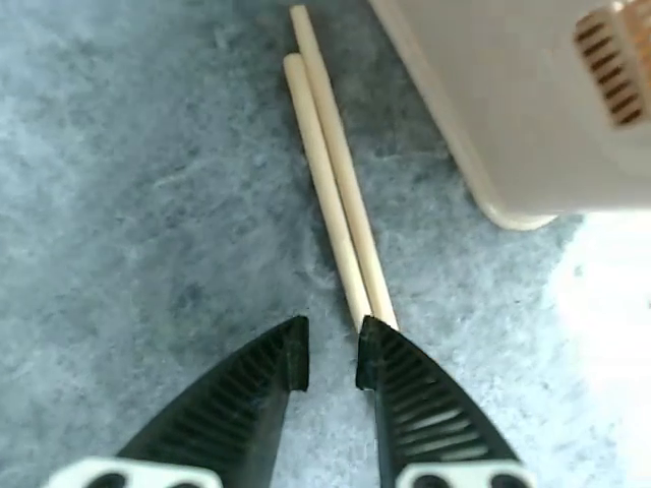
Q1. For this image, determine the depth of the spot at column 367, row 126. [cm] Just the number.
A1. 13.8

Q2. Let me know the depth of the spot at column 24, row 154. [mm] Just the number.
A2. 117

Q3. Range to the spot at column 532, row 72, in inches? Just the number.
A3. 4.1

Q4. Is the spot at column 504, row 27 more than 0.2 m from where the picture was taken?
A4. no

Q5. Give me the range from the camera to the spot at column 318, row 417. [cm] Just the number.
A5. 13.6

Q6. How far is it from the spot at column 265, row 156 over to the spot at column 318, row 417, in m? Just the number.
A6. 0.078

